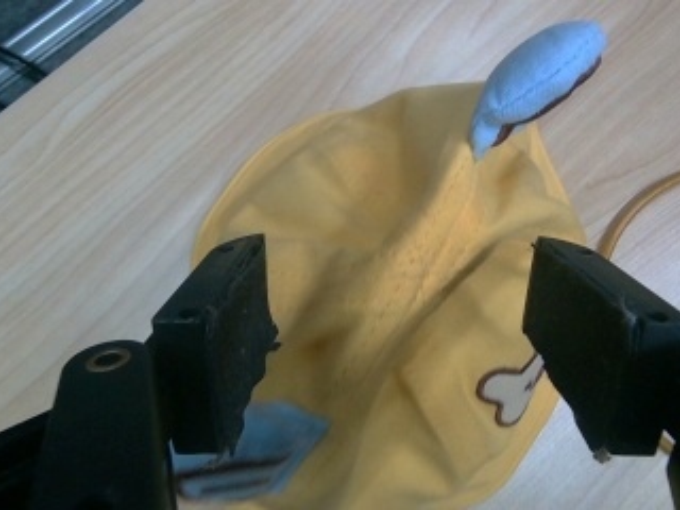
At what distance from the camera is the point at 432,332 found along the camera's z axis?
14.0 centimetres

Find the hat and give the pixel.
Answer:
(396, 319)

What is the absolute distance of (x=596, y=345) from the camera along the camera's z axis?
0.075 meters

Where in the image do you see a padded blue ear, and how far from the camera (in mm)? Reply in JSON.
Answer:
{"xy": [536, 81], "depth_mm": 100}

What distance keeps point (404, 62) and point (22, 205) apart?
0.226m

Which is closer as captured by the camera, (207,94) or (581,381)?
(581,381)

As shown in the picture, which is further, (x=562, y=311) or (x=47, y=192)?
(x=47, y=192)

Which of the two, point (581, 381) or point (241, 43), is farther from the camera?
point (241, 43)

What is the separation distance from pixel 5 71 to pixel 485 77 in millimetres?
1086

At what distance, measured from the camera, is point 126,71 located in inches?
10.49

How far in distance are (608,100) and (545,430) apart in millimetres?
177

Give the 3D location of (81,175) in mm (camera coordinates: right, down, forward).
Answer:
(-143, -44, 258)

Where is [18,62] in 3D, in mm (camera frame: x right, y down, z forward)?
(-665, -398, 965)

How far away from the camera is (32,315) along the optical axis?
0.247m

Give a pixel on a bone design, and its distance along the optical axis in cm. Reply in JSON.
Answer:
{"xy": [511, 387], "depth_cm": 15.1}

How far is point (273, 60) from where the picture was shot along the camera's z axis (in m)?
0.261

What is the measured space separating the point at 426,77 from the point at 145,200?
0.168 m

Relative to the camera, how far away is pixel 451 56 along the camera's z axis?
0.254 m

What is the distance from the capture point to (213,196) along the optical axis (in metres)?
0.251

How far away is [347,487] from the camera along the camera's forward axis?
14.7 centimetres
